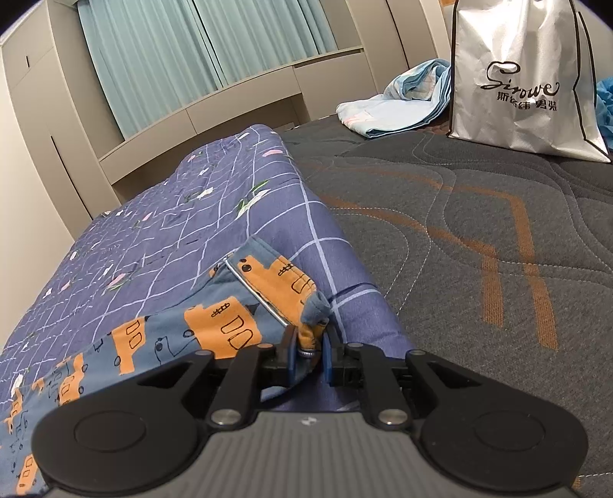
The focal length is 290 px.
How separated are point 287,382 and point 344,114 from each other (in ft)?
3.225

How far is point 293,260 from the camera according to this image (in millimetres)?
214

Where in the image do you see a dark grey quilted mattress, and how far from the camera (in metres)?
(479, 230), 0.245 metres

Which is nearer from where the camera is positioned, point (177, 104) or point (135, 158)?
point (135, 158)

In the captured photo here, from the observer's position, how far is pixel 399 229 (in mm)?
295

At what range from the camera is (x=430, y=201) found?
1.058 ft

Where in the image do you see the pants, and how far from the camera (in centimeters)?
(161, 337), 20.3 centimeters

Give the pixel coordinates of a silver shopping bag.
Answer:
(525, 77)

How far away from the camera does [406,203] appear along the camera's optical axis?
0.335m

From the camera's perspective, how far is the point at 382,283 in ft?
0.776

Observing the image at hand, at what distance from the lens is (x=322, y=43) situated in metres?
1.650

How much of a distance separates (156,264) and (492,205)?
425mm

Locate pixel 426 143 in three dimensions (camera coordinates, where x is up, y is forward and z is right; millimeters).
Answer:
(247, 497, 231)

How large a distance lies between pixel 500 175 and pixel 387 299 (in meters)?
0.267

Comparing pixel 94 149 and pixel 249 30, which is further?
pixel 249 30

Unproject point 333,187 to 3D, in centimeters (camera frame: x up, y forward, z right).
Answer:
(12.8, 44.4, 3.6)

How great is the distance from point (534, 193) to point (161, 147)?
71.79 inches

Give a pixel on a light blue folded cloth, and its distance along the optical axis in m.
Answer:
[402,104], 0.727 m

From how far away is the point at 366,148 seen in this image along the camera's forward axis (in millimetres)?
571

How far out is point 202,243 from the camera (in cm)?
33.7

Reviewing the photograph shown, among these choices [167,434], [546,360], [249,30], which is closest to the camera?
[167,434]
